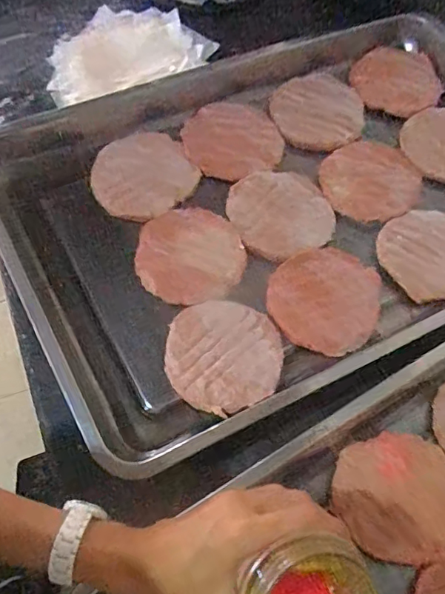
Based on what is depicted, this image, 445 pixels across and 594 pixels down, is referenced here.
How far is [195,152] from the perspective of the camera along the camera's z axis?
2.006 feet

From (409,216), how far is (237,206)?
0.185 metres

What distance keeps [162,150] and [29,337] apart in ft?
0.844

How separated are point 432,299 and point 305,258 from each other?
0.435 feet

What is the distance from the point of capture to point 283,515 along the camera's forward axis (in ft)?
0.965

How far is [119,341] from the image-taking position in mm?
494

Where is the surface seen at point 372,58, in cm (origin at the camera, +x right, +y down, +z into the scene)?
(18.6, -28.8, 71.1)

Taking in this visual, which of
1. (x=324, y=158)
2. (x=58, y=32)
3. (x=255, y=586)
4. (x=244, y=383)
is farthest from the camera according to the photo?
(x=58, y=32)

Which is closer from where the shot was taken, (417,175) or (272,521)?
(272,521)

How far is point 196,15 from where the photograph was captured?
0.749m

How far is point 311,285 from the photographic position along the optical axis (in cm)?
52.6

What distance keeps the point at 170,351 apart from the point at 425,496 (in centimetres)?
25.9

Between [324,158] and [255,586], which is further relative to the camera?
[324,158]

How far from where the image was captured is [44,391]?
490mm

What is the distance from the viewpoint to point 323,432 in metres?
0.414

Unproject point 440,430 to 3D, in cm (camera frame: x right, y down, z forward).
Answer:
(19.6, 12.2, 45.0)

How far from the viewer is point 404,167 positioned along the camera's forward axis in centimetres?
62.2

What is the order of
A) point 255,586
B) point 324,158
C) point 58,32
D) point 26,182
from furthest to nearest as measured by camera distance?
point 58,32 > point 324,158 > point 26,182 > point 255,586

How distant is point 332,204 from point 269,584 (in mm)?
419

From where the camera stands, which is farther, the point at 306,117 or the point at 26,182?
the point at 306,117

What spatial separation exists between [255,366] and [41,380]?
0.210m

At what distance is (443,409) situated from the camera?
0.463m

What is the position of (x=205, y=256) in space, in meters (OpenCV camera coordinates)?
(-0.018, -0.037, 0.539)
